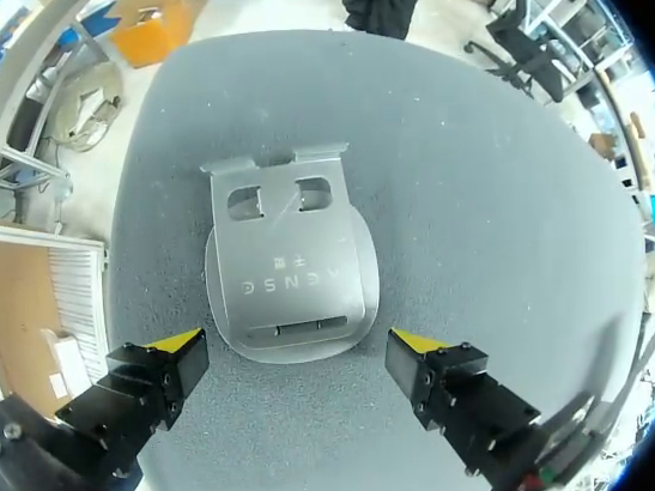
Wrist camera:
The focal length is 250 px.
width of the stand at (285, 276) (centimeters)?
8.7 centimeters.
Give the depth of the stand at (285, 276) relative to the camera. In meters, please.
0.104 meters.
